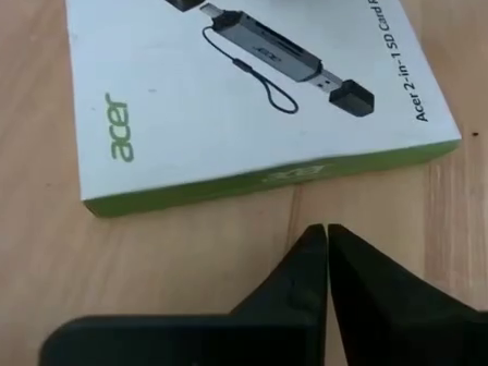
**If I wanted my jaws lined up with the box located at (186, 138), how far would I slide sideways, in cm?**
3.9 cm to the left

